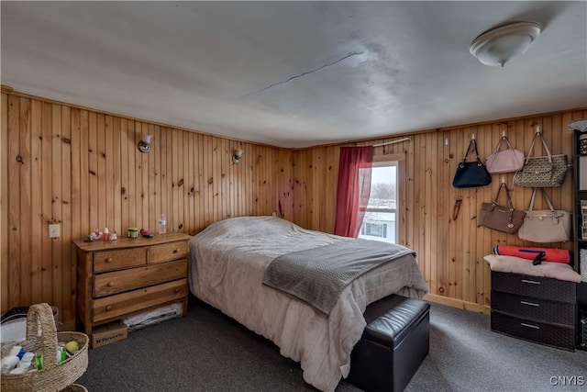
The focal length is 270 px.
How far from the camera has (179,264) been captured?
2.76m

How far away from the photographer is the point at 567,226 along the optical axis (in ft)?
8.09

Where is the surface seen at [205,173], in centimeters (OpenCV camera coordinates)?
(-116, -30, 359)

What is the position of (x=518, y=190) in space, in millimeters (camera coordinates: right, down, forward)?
(2324, -57, 2791)

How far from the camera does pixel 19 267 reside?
7.47 feet

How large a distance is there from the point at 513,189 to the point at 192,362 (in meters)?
3.44

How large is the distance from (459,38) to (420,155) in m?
2.21

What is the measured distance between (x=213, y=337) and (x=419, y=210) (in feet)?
9.09

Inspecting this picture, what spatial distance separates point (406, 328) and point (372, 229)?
2.21 metres

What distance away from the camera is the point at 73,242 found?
2.51m

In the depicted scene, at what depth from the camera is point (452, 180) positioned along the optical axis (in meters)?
3.19

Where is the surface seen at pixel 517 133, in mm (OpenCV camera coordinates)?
(2329, -648, 2809)

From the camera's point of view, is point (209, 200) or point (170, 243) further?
point (209, 200)

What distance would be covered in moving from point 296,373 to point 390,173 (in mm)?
2750

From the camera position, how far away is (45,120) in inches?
94.1

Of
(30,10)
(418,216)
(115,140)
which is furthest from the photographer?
(418,216)

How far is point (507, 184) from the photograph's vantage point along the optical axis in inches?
113

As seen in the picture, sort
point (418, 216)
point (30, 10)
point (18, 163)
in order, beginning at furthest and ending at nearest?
point (418, 216) > point (18, 163) > point (30, 10)

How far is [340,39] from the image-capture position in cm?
140

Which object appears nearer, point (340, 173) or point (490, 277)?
point (490, 277)

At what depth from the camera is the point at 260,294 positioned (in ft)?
7.39

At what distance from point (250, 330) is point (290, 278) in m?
0.84
